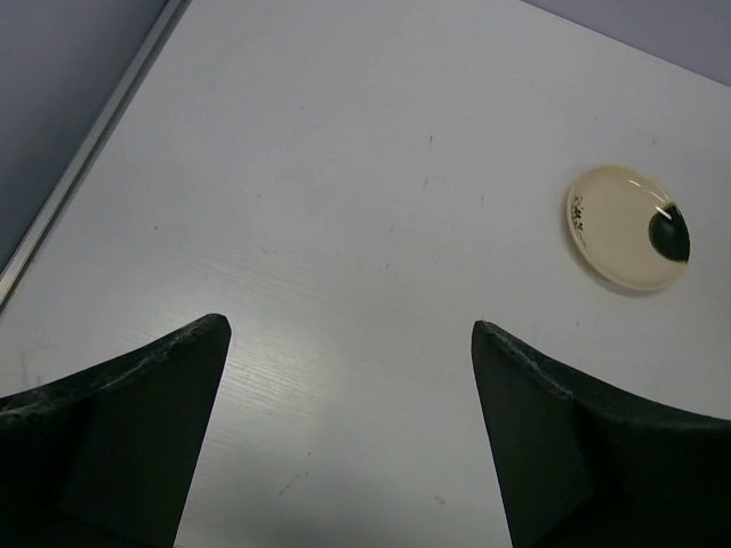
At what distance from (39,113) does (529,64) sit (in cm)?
52.8

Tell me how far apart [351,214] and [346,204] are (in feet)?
0.03

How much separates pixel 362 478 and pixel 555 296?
0.26 m

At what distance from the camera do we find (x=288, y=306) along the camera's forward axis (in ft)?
1.31

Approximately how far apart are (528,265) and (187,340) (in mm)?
403

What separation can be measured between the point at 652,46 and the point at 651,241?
29.3 centimetres

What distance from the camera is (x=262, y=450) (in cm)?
36.0

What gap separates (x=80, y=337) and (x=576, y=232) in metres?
0.48

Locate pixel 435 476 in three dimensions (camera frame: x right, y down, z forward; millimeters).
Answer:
(60, 169, 380)

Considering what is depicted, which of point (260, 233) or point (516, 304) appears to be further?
point (516, 304)

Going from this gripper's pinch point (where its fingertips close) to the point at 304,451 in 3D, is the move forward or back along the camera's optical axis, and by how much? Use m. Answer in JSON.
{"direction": "forward", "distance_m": 0.216}

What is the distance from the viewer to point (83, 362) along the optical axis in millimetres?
355

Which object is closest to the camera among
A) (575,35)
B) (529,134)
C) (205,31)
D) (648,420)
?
(648,420)

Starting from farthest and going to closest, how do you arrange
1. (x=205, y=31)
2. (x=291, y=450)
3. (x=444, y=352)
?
(x=205, y=31)
(x=444, y=352)
(x=291, y=450)

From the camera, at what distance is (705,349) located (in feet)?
1.55

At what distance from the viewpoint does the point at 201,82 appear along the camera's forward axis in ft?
1.48

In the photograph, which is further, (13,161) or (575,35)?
(575,35)

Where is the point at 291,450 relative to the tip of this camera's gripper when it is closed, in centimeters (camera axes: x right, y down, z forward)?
(-5.4, 12.4, 21.5)

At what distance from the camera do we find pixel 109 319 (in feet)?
1.21

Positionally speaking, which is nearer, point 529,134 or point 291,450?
point 291,450

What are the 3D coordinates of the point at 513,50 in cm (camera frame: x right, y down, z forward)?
(18.3, -28.2, 55.0)

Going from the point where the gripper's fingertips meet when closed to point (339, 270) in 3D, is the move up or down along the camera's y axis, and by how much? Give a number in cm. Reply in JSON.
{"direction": "up", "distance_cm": 2.4}

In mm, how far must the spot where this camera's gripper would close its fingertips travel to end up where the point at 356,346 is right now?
255

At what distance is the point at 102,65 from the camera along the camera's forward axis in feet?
1.46

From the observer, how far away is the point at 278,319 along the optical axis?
394mm

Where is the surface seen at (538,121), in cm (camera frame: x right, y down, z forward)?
(20.3, -18.4, 52.2)

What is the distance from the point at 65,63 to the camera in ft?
1.33
